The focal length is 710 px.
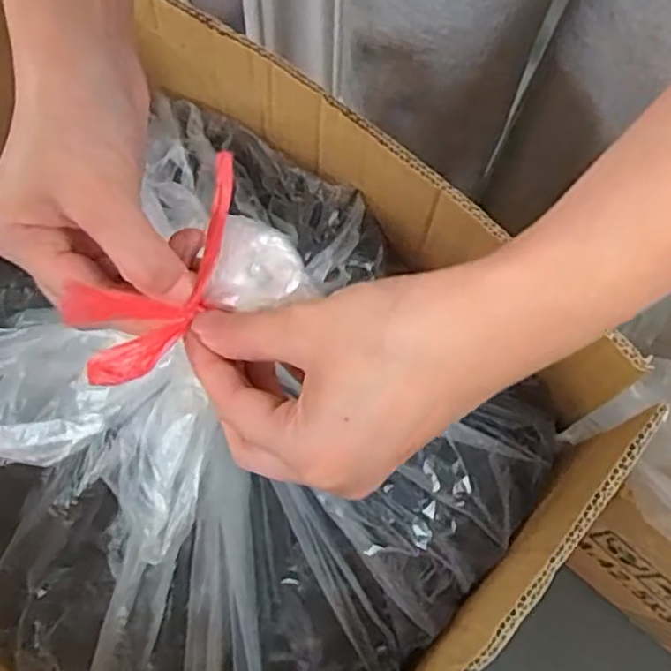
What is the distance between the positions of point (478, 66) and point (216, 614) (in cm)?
39.6

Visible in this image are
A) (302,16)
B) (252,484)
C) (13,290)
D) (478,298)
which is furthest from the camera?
(302,16)

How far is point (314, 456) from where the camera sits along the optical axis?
223 mm

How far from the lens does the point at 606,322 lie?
21.4 cm

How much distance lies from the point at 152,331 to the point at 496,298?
0.131 m

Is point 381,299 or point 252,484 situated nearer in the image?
point 381,299

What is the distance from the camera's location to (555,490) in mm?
431

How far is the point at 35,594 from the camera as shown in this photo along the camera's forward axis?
0.385 metres

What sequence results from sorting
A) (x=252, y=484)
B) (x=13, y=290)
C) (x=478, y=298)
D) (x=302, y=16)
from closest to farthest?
(x=478, y=298) < (x=252, y=484) < (x=13, y=290) < (x=302, y=16)

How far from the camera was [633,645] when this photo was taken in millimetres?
739

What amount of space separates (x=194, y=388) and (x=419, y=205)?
20.0 centimetres

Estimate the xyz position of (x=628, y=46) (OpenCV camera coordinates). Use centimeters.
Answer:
(17.7, -17.5, 42.9)

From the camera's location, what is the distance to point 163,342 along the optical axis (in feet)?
0.883

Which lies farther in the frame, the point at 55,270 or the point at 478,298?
the point at 55,270

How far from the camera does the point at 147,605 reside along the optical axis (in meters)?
0.346

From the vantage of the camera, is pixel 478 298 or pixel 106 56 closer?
pixel 478 298

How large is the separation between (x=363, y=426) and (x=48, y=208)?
144 mm

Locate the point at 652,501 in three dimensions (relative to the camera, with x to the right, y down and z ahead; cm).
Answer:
(17.1, 9.0, 38.3)

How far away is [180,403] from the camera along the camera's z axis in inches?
11.27

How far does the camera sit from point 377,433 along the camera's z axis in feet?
0.734

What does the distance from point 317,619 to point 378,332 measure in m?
0.222

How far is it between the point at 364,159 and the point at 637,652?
613 millimetres

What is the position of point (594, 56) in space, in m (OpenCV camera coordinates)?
(0.171, -0.183, 0.466)
